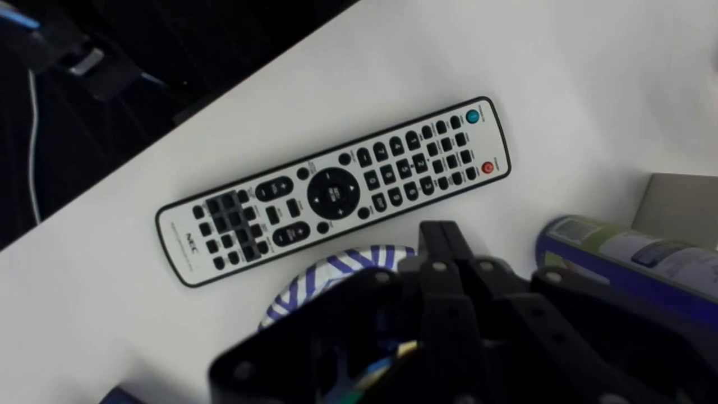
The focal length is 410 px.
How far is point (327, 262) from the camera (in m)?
0.226
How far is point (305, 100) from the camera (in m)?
0.243
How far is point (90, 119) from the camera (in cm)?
97.7
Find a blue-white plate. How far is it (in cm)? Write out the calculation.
Position in the image: (305, 287)
Edges: (271, 302), (403, 245)
Apparent span = sqrt((403 - 271)^2 + (302 - 245)^2) = 144 px
Real span: about 8.0 cm
Distance from the camera = focal length * real span / apparent span = 410 * 8.0 / 144 = 22.8 cm
